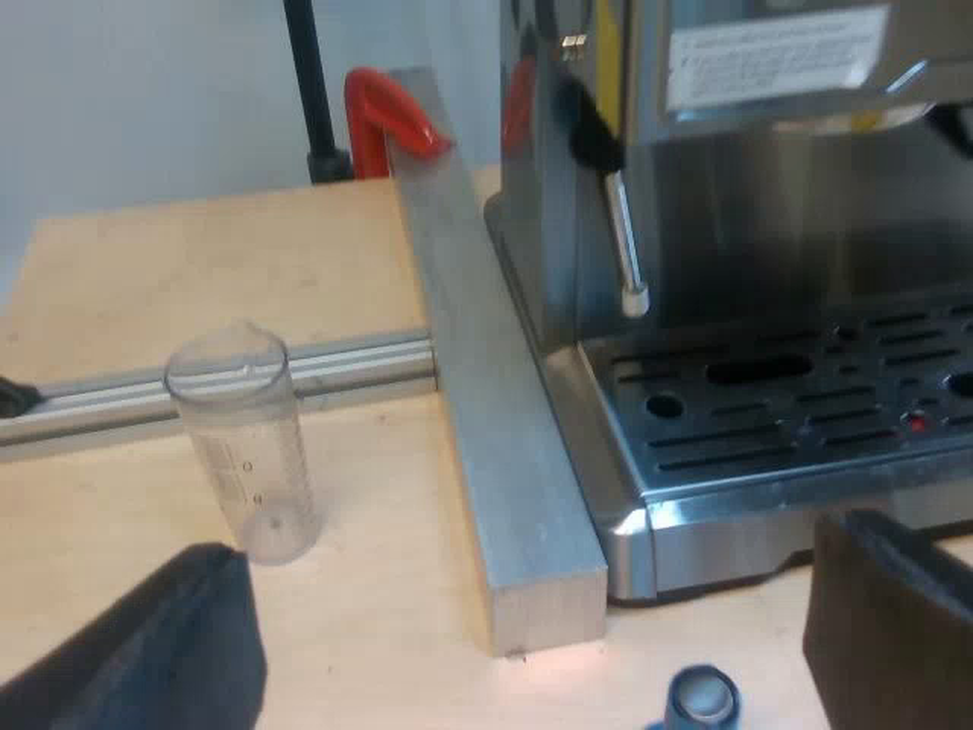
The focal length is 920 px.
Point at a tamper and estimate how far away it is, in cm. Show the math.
Position in the image: (703, 700)
Endpoints: (666, 696), (739, 696)
Size in the image = 739 − 666 = 73 px
Actual size ≈ 2.4 cm
Depth = focal length × actual size ÷ size in the image = 920 × 2.4 ÷ 73 = 30.2 cm
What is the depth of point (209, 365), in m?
0.40
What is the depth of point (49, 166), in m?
1.10
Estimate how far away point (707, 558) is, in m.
0.41
